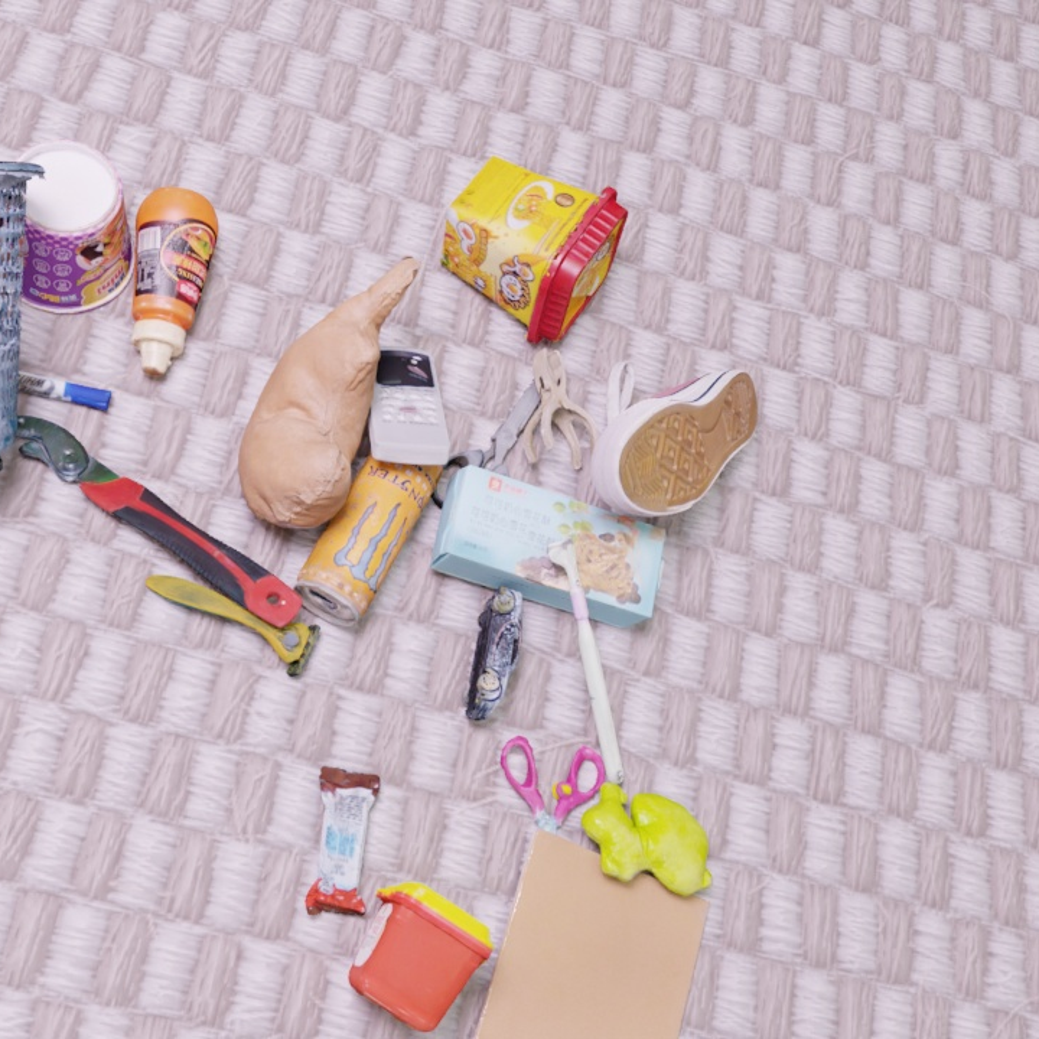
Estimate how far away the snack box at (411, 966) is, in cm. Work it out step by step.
Edges: (377, 891), (484, 962)
Real span ≈ 8.6 cm
Apparent span = √((484 − 377)² + (962 − 891)²) = 128 px
Focal length ≈ 1320 px
Depth = focal length × real span / apparent span = 1320 × 8.6 / 128 = 88.7 cm
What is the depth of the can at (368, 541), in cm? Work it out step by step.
Edges: (404, 464), (317, 615)
Real span ≈ 13.1 cm
Apparent span = √((404 − 317)² + (615 − 464)²) = 174 px
Depth = focal length × real span / apparent span = 1320 × 13.1 / 174 = 99.4 cm
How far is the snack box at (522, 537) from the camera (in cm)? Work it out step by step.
Edges: (441, 513), (660, 579)
Real span ≈ 17.6 cm
Apparent span = √((660 − 441)² + (579 − 513)²) = 229 px
Depth = focal length × real span / apparent span = 1320 × 17.6 / 229 = 101.4 cm
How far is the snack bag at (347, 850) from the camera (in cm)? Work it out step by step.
Edges: (352, 772), (336, 912)
Real span ≈ 10.0 cm
Apparent span = √((352 − 336)² + (912 − 772)²) = 141 px
Depth = focal length × real span / apparent span = 1320 × 10.0 / 141 = 93.6 cm
